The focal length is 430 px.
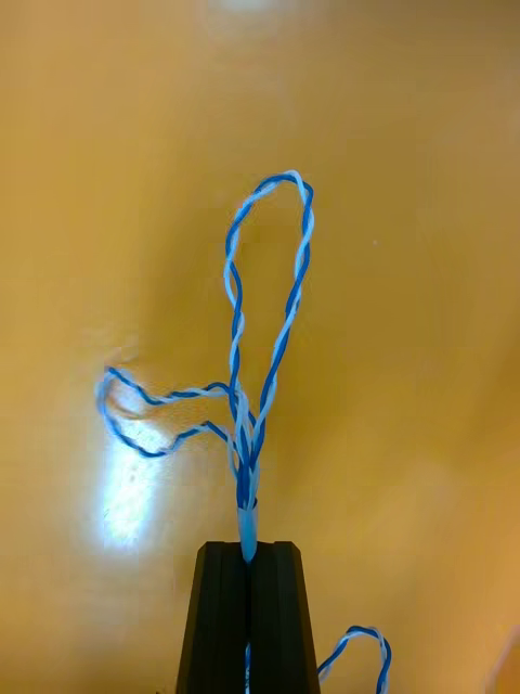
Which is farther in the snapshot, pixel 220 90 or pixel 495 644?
pixel 495 644

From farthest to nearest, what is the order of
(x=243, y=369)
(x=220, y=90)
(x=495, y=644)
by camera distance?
(x=495, y=644), (x=243, y=369), (x=220, y=90)

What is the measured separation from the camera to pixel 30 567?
5.95 inches

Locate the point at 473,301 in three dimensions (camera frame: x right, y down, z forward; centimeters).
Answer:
(6.6, -1.3, 12.5)

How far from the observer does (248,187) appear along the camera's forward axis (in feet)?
0.381

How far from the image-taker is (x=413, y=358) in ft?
0.425

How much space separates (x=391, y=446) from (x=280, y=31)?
0.400ft

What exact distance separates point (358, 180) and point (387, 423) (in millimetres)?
74

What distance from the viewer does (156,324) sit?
12.6 cm

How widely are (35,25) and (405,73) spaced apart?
0.094 metres

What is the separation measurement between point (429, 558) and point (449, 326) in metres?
0.085

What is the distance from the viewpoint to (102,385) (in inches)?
5.19

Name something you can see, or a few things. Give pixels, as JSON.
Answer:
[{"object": "cable", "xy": [263, 325]}]

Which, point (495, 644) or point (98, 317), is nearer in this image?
point (98, 317)

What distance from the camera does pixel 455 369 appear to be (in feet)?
0.429

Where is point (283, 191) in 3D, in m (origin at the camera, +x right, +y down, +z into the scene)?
(0.009, -0.042, 0.117)

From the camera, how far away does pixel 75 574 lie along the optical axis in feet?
0.500

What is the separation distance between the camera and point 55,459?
0.139 metres
